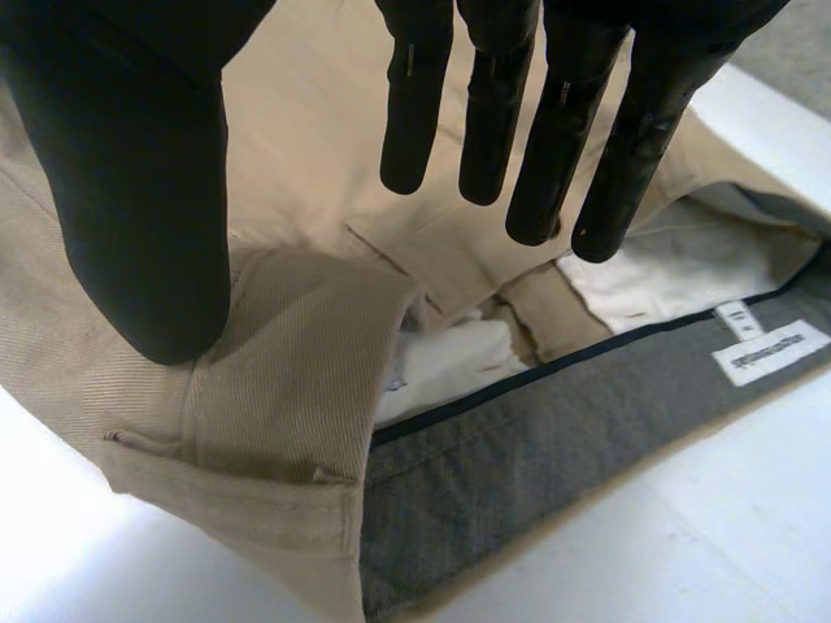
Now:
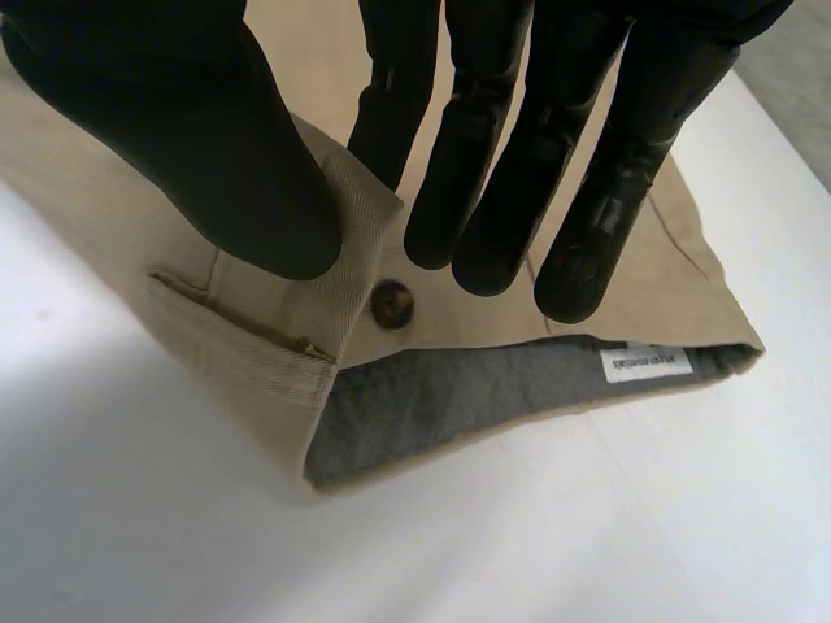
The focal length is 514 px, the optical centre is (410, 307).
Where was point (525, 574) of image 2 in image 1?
out of view
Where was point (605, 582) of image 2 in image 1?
out of view
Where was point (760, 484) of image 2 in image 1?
out of view
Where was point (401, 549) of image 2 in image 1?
out of view
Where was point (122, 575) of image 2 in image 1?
out of view
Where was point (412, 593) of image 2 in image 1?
out of view
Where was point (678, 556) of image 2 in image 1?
out of view
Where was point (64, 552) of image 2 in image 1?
out of view
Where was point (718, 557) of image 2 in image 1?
out of view
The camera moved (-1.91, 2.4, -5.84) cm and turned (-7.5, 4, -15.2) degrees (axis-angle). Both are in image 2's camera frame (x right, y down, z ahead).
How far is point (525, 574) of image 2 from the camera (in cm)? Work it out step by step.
Same point in image 1: out of view, so can't triangulate
Estimated depth ≈ 20.9 cm
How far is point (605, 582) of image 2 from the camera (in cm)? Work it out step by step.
Same point in image 1: out of view, so can't triangulate
Estimated depth ≈ 22.3 cm
